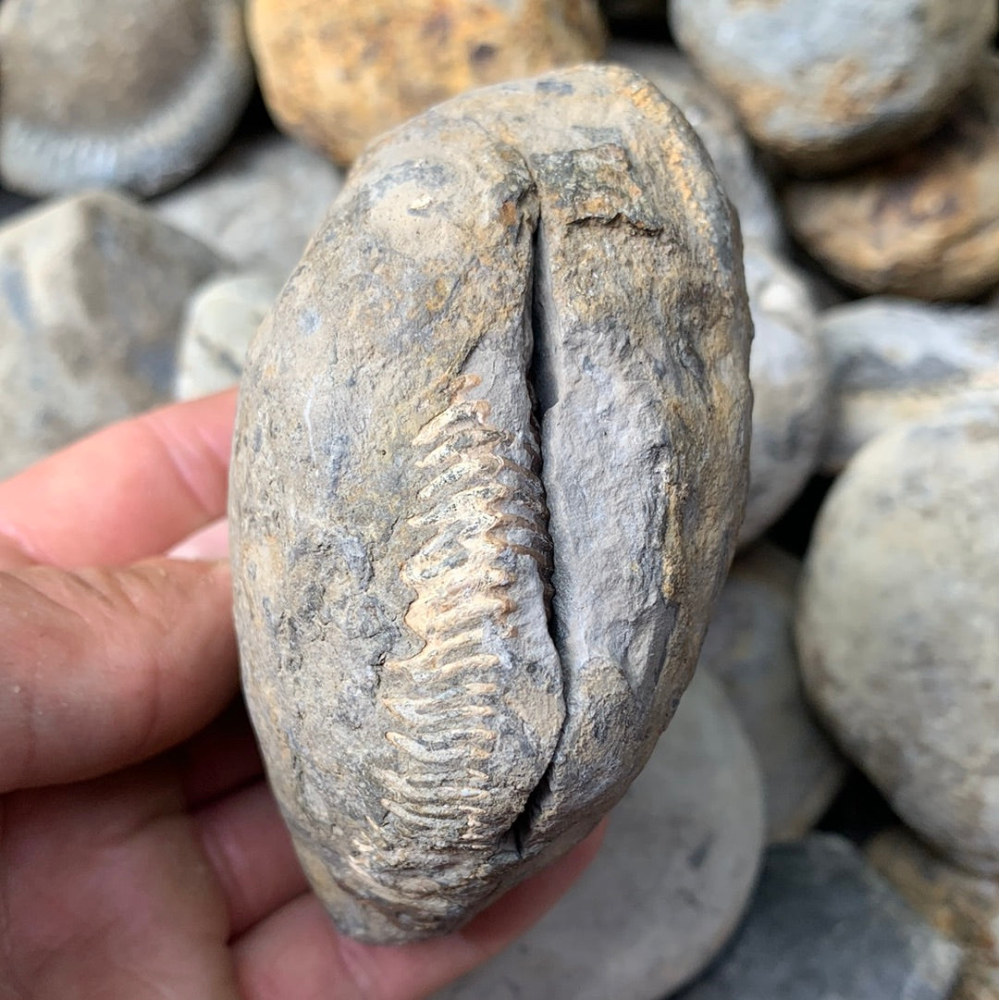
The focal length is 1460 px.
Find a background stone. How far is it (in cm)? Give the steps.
Location: (781, 390)
Edge pixels: (757, 537), (781, 261)
Size in pixels = √((781 − 757)² + (537 − 261)²) = 277 px
Actual size ≈ 4.6 cm
Depth = focal length × actual size / size in pixels = 1460 × 4.6 / 277 = 24.2 cm
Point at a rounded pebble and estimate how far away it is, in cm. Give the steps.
Location: (773, 690)
Edge pixels: (743, 555), (803, 834)
Size in pixels = √((803 − 743)² + (834 − 555)²) = 285 px
Actual size ≈ 4.9 cm
Depth = focal length × actual size / size in pixels = 1460 × 4.9 / 285 = 25.1 cm
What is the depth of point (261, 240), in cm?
30.5
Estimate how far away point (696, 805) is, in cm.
22.6
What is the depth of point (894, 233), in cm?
26.2
